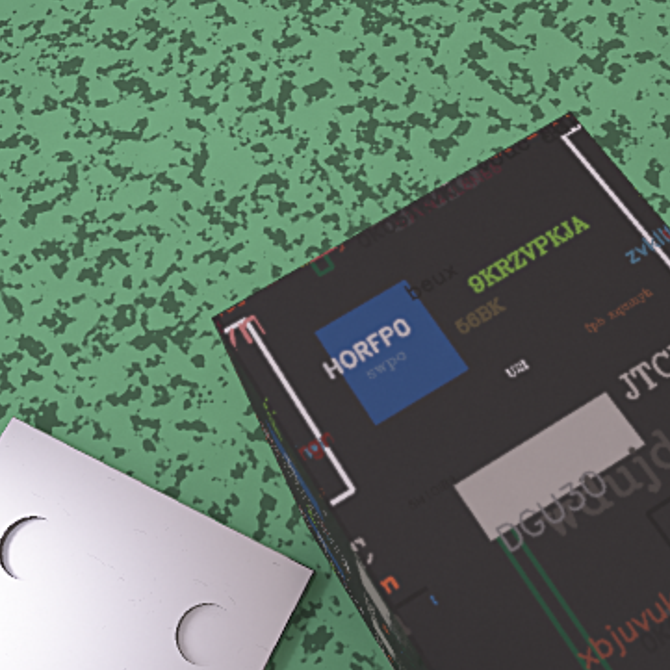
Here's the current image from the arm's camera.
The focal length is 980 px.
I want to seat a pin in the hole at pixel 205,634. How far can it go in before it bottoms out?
About 4 mm.
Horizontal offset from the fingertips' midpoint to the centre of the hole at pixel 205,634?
About 62 mm.
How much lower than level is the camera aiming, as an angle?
About 67 degrees.
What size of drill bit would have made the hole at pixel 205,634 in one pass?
About 21 mm.
